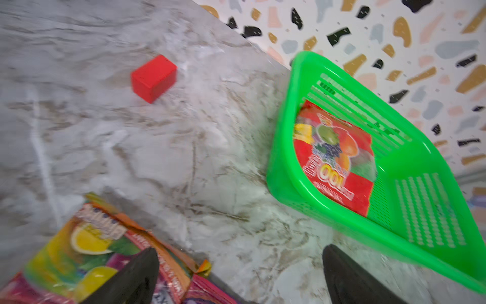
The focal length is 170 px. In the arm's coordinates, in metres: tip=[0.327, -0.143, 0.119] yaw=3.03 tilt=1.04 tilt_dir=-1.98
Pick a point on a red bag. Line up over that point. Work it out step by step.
Red bag: pixel (331, 145)
Going straight down, the gripper lands at: (195, 256)
Gap right in the image ≈ 0.166 m
Gap up in the image ≈ 0.133 m
Image right, in the arm's axes = (cos(yaw), sin(yaw)) = (cos(3.03), sin(3.03)) = (-0.994, 0.111)
Image up, in the arm's axes = (-sin(yaw), cos(yaw)) = (-0.111, -0.994)
Move = gap right × image right + gap up × image up = 0.166 × (-0.994, 0.111) + 0.133 × (-0.111, -0.994) = (-0.180, -0.114) m
Target = tip + move = (0.327, -0.143) + (-0.180, -0.114) = (0.147, -0.257) m
Length of the move = √((-0.180)² + (-0.114)²) = 0.213 m
Lined up before the move (within 0.02 m)? 0.213 ≥ 0.02, so no
